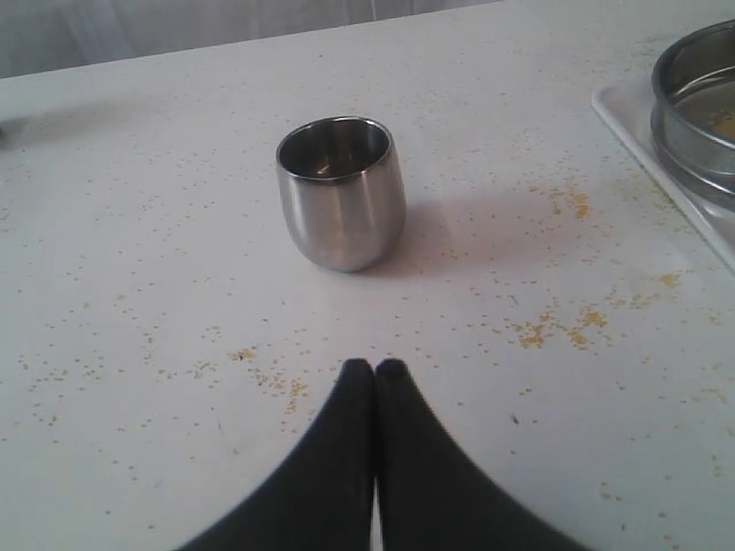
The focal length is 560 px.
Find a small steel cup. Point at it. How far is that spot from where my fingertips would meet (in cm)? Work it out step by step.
Where the fingertips would meet: pixel (373, 400), depth ≈ 12.0 cm
Small steel cup: pixel (341, 189), depth ≈ 30.3 cm
Forward = object depth − fingertip depth = 30.3 − 12.0 = 18.3 cm
Right of the fingertips ≈ -1.5 cm
Down from the fingertips ≈ -6.4 cm
Straight-line distance = √(forward² + right² + down²) = √(18.3² + (-1.5)² + (-6.4)²) = 19.4 cm
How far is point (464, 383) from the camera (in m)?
0.282
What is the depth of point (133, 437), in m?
0.284
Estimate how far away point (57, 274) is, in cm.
38.4
